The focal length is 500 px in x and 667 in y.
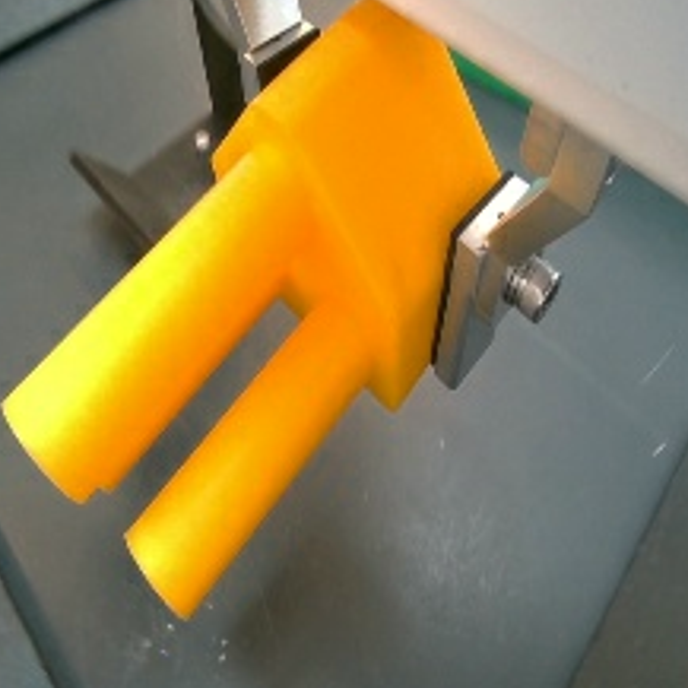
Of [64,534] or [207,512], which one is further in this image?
[64,534]

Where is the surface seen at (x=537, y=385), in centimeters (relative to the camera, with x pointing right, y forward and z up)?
(10.2, 25.9, -1.6)

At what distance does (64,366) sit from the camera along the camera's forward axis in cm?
9.3

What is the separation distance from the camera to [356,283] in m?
0.113

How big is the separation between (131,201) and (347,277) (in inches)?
8.50

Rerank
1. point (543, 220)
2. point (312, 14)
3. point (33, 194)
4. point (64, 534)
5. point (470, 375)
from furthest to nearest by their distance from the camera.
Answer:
point (312, 14) → point (33, 194) → point (470, 375) → point (64, 534) → point (543, 220)

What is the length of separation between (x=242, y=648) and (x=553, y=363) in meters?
0.188

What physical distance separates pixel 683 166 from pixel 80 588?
0.796 ft

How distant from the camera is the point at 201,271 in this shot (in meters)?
0.101

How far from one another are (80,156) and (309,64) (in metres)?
0.234

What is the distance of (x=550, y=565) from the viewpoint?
0.715ft

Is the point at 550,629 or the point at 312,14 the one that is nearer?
the point at 550,629

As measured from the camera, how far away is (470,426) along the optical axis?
0.249m

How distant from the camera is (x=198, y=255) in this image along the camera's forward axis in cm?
10.1

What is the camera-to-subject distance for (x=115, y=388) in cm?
9.4

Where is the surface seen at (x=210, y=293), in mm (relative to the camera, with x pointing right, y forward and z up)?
(-27, 102, 8)

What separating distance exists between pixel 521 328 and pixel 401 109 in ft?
0.606

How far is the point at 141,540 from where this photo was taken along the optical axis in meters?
0.103

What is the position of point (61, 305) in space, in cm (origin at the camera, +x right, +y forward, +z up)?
(-16.4, 28.6, 1.7)

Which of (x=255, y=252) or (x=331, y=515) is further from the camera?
(x=331, y=515)

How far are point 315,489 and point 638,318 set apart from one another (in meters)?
0.195

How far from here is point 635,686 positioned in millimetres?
175

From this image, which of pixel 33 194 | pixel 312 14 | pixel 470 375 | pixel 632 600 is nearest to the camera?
pixel 632 600
